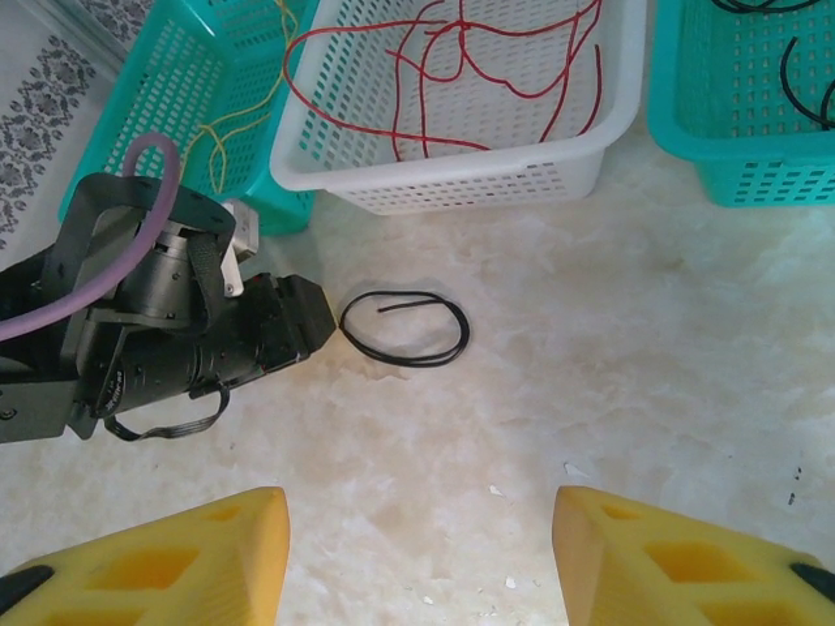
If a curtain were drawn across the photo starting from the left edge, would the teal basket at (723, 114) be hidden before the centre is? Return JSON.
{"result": "no"}
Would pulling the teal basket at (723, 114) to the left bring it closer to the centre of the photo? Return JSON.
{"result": "yes"}
